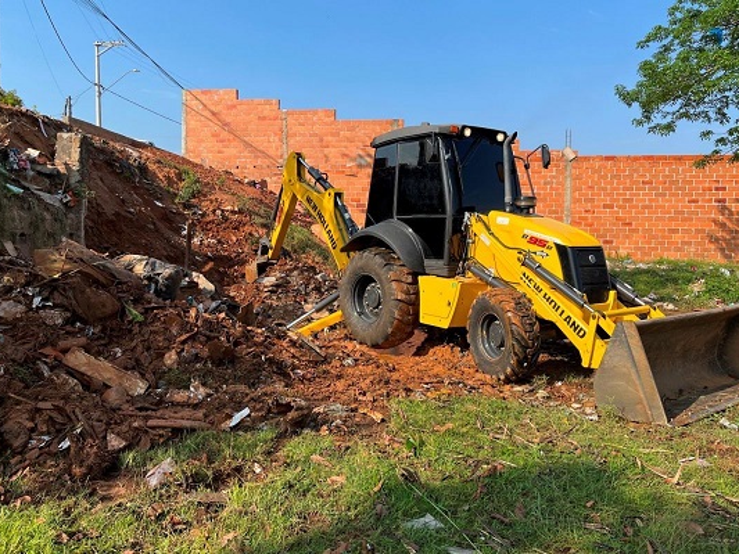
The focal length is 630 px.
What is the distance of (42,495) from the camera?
3287mm

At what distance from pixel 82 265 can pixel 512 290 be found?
3931 millimetres

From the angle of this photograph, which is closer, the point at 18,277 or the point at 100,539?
the point at 100,539

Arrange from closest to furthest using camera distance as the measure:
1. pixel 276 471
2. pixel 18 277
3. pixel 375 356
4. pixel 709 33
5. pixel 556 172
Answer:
pixel 276 471, pixel 18 277, pixel 375 356, pixel 709 33, pixel 556 172

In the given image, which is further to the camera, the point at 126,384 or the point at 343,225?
the point at 343,225

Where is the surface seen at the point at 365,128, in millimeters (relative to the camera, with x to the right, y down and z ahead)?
(-110, -3827, 16127)

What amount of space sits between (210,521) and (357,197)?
12.6 m

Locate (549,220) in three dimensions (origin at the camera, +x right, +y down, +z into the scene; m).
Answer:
(1.72, -0.54, 6.05)

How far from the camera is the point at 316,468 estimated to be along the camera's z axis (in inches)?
144

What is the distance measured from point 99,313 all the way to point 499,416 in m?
3.42

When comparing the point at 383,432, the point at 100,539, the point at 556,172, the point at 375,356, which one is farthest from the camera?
the point at 556,172

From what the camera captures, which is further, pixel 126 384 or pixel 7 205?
pixel 7 205

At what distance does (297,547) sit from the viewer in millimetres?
2871

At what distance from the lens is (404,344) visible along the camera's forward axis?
22.7ft

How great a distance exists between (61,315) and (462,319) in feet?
11.7

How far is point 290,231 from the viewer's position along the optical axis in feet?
42.9

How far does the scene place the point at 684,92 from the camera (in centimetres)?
1073

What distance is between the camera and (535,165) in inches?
597

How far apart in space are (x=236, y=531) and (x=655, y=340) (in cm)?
366

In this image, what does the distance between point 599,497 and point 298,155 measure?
20.8ft

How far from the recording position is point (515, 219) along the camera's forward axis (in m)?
5.84

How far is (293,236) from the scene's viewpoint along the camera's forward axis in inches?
506

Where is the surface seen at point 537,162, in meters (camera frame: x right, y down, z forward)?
(4.04, -2.76, 15.23)
